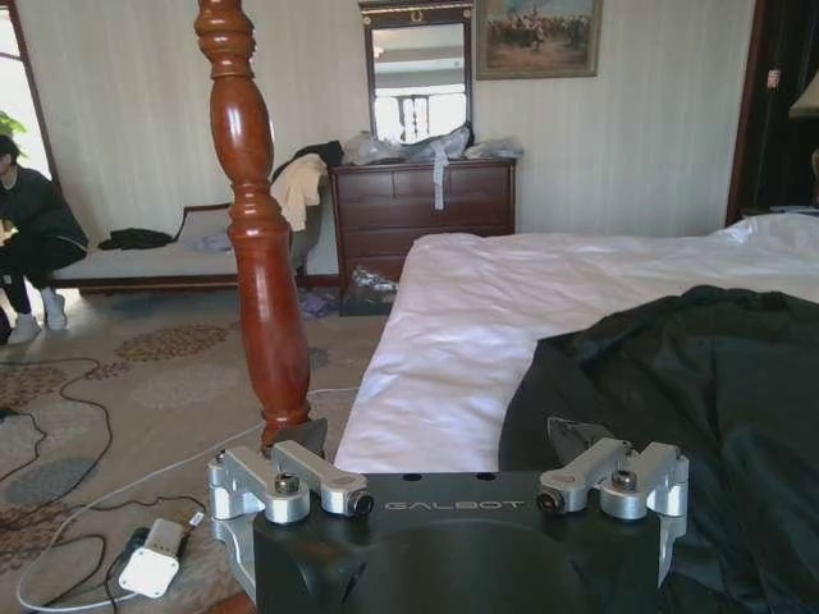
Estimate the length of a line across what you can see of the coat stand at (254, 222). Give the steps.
Physical size ≈ 7.4 cm
Opposite edges: (230, 226), (283, 218)
Size in pixels = √((283 - 230)² + (226 - 218)²) = 54 px
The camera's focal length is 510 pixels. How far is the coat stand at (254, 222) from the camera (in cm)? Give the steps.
Depth = focal length · physical size / size in pixels = 510 · 7.4 / 54 = 69.9 cm
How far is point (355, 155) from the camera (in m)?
3.232
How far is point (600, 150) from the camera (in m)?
3.558
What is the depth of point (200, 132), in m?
3.641
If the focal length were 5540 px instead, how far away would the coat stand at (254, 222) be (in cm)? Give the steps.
Depth = focal length · physical size / size in pixels = 5540 · 7.4 / 54 = 759.2 cm
